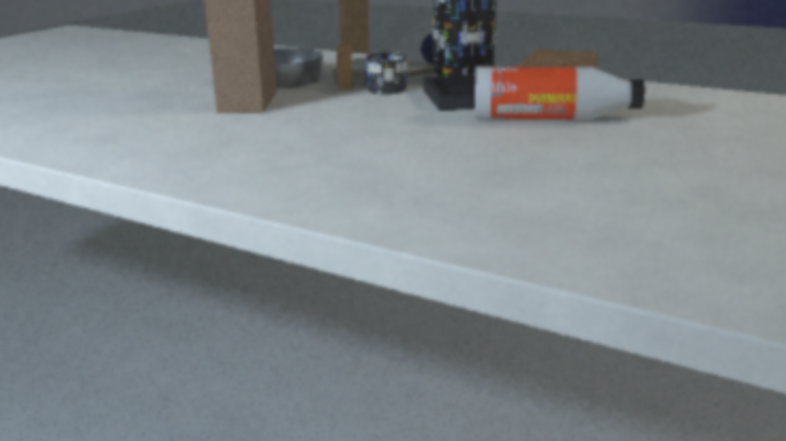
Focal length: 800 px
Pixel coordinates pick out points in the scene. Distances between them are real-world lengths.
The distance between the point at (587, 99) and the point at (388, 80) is 242 mm.
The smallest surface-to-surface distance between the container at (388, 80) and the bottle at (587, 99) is 115 mm.
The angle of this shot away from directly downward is 67 deg.
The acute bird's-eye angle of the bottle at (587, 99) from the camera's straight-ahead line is 83 deg.
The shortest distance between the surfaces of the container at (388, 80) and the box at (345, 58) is 18 mm.
